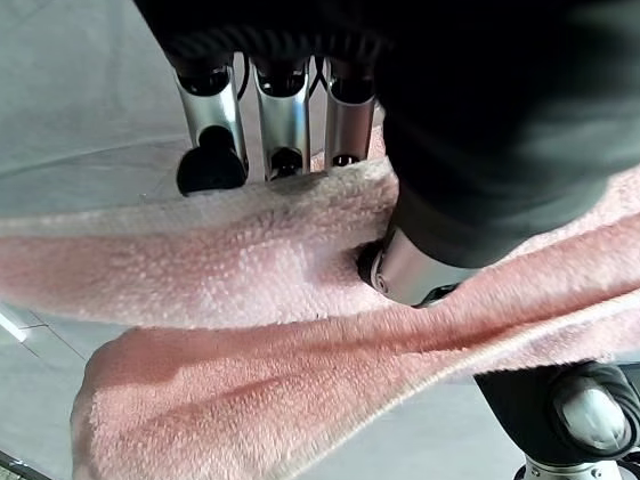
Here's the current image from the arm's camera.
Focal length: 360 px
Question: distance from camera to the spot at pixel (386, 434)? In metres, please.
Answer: 0.455

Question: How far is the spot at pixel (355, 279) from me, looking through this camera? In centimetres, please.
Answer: 12.9

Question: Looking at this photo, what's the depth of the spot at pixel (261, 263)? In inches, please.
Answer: 4.6

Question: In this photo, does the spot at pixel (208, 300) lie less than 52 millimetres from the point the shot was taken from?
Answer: no

